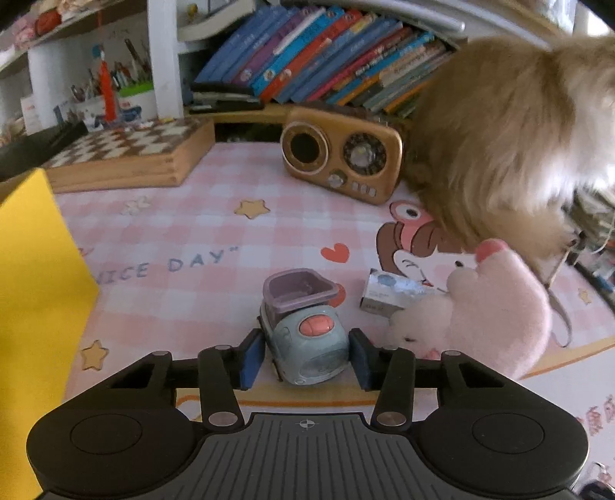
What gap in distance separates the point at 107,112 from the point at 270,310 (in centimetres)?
50.3

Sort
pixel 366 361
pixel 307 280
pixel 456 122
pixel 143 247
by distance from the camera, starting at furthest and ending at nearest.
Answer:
pixel 456 122 → pixel 143 247 → pixel 307 280 → pixel 366 361

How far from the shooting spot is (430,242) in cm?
26.1

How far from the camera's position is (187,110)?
39.9cm

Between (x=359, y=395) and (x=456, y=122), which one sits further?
(x=456, y=122)

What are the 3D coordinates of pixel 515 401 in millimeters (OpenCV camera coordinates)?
(55, 36, 55)

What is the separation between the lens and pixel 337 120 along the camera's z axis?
0.255m

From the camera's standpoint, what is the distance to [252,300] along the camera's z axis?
0.201m

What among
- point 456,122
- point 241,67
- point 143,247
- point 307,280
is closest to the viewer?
point 307,280

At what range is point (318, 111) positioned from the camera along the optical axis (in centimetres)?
26.1

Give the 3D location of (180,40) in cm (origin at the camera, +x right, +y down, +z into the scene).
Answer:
(-19.7, -34.5, 30.5)

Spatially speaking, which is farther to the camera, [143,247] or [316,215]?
[316,215]

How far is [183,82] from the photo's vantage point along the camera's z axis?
361 mm

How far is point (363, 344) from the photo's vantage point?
11.8 cm

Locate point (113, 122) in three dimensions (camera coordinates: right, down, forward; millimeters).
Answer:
(-353, -260, 382)

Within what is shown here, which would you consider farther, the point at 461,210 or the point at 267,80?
the point at 267,80

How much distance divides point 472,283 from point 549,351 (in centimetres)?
14.1

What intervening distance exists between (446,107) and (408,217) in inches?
5.73

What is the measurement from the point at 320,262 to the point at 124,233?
197 mm

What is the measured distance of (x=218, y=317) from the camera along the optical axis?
18.9 centimetres

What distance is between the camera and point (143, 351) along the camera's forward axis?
0.536 ft

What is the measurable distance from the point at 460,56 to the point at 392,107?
0.191m

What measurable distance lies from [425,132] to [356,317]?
0.255m
